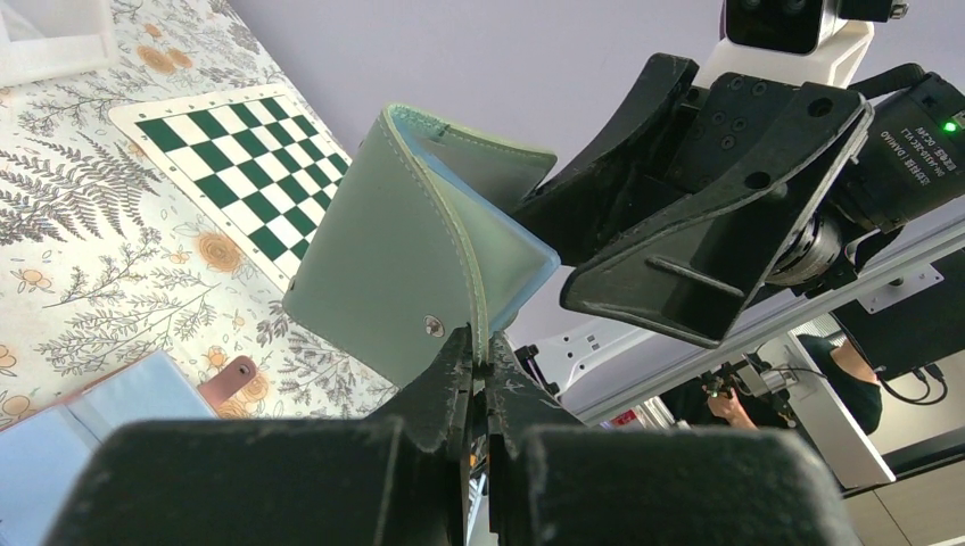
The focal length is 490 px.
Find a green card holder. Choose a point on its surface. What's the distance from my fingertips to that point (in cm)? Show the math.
Where the fingertips would meet: at (477, 340), depth ≈ 14.9 cm
Green card holder: at (423, 264), depth ≈ 13.7 cm
Ahead = object depth - fingertip depth = 13.7 - 14.9 = -1.2 cm
Right of the fingertips ≈ -1.5 cm
Down from the fingertips ≈ -2.3 cm
Total distance = sqrt(ahead^2 + right^2 + down^2) = sqrt((-1.2)^2 + (-1.5)^2 + (-2.3)^2) = 3.0 cm
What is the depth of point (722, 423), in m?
1.416
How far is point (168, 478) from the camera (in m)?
0.032
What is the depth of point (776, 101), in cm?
18.7
